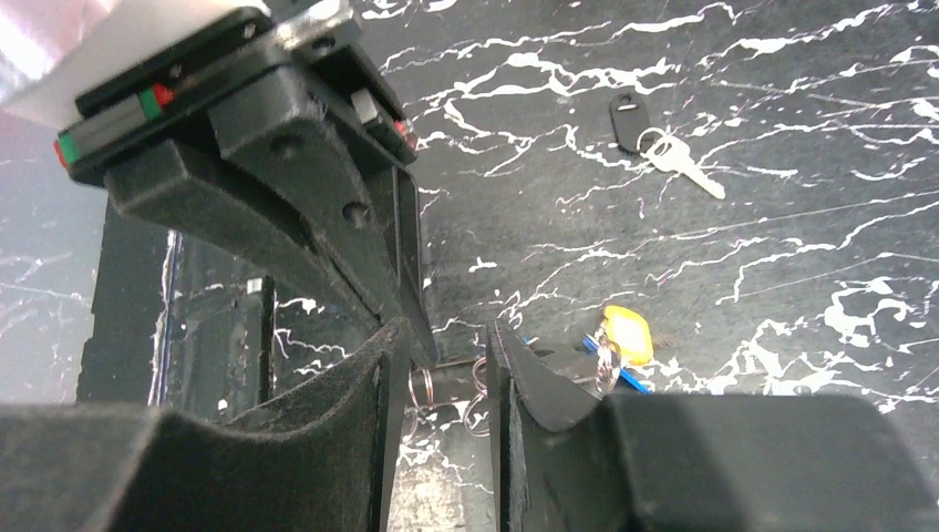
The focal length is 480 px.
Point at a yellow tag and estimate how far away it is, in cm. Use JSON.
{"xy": [627, 327], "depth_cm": 25.5}
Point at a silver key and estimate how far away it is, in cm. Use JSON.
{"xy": [670, 152], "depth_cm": 29.9}
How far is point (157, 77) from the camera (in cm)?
10.8
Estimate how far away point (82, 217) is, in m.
0.343
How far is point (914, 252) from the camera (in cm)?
25.9
